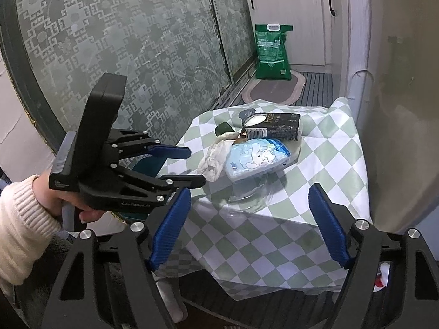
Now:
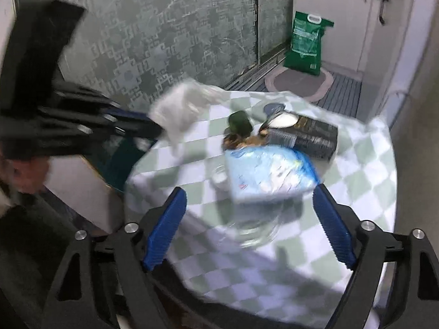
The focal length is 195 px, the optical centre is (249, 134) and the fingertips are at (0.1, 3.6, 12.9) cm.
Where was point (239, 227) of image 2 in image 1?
[240, 202]
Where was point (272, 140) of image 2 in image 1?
[250, 136]
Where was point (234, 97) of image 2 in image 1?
[216, 114]
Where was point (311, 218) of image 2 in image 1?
[294, 185]
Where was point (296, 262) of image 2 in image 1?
[290, 216]
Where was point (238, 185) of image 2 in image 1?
[231, 169]
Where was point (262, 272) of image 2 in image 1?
[269, 236]
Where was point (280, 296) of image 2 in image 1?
[293, 259]
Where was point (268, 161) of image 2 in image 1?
[249, 149]
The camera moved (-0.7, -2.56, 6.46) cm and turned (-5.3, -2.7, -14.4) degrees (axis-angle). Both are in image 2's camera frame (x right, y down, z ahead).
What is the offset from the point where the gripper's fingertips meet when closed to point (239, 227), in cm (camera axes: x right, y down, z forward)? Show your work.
Same point in image 1: (240, 202)
Lens distortion: too large to triangulate
Depth by eye ~ 15.2 cm
Right of the camera ~ -0.9 cm
Down from the camera ~ 7.9 cm
Offset = (right, down, depth) - fingertips = (-0.9, 7.9, 15.2) - (0.1, 3.6, 12.9) = (-1.0, 4.3, 2.3) cm
Between the fingers? no
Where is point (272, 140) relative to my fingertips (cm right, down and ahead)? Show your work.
Same point in image 1: (250, 136)
Lens distortion: small
With the camera's turn undone = (250, 136) rotated by (5.3, 2.7, 14.4) degrees = (261, 119)
Parallax in y = 119 - 140 = -21 px
Pixels from centre = 119 - 134 = -15 px
Depth = (focal length * move down - pixels from centre * move ahead) / parallax = (195 * (-2.56) - (-15) * 6.46) / (-21) = (-499.2 - (-96.9)) / (-21) = -402.3 / (-21) = 19.2 cm
Right of the camera = (x - centre x) * depth / focal length = (272 - 249) * 19.2 / 195 = 2.3 cm
Down from the camera = (y - centre y) * depth / focal length = (140 - 134) * 19.2 / 195 = 0.6 cm
Offset = (right, down, depth) - fingertips = (2.3, 0.6, 19.2) - (0.1, 3.6, 12.9) = (2.2, -3.0, 6.3) cm
Between the fingers? no
